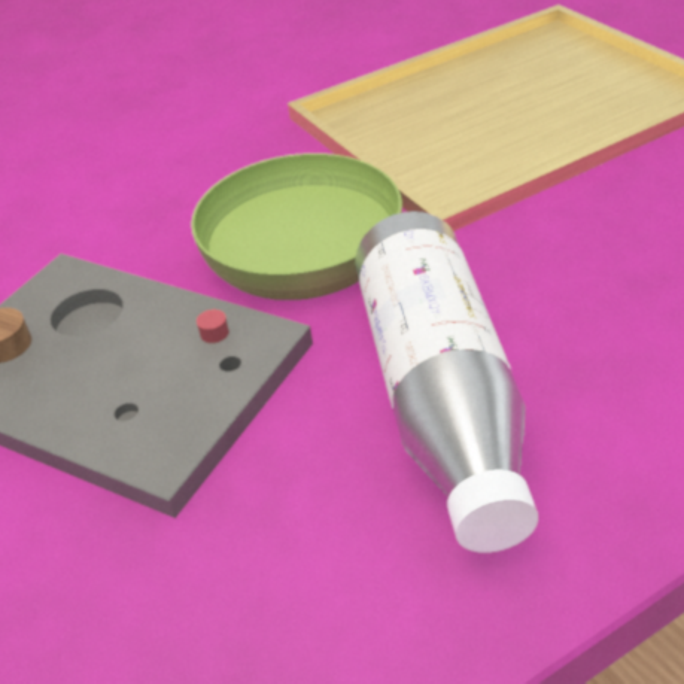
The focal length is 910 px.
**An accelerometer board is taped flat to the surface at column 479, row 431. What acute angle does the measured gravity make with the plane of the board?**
approx. 69 deg

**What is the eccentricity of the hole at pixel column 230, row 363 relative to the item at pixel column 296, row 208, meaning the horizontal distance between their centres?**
approx. 11 centimetres

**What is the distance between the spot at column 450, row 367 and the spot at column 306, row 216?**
approx. 19 centimetres

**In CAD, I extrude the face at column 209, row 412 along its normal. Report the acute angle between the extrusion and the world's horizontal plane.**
approx. 90 deg

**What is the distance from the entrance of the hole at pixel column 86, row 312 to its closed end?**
approx. 1 centimetre

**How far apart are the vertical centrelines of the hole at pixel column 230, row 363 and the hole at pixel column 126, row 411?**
approx. 5 centimetres

